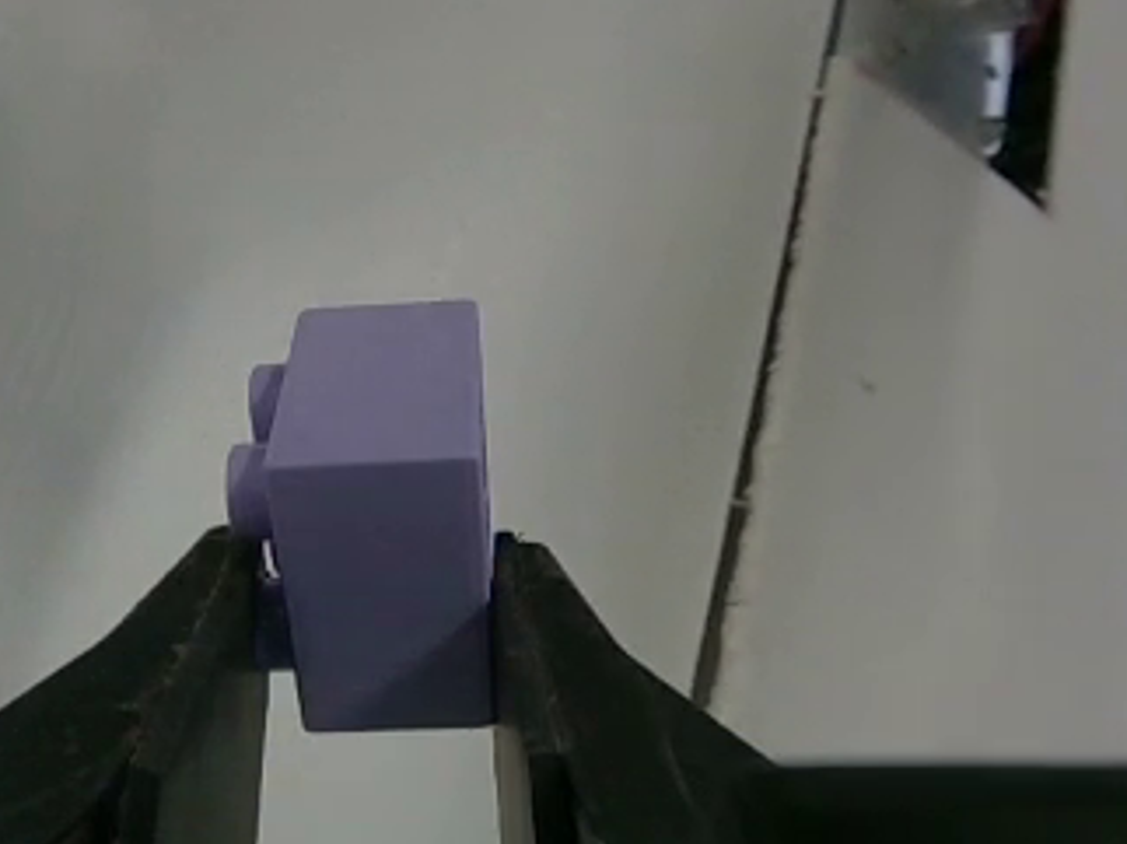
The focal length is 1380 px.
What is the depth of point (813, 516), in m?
0.456
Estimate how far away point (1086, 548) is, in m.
0.537
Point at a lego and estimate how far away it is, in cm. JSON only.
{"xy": [379, 502], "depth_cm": 12.3}
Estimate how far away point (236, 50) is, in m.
0.376
